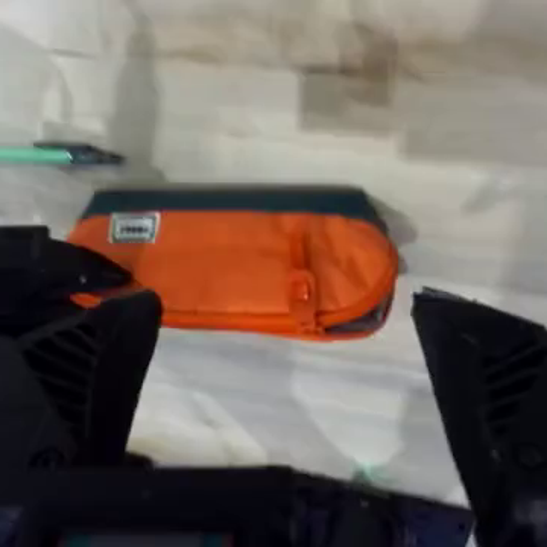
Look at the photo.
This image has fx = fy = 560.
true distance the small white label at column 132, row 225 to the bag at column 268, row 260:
10.2 cm
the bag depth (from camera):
33.9 cm
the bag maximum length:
18.0 cm
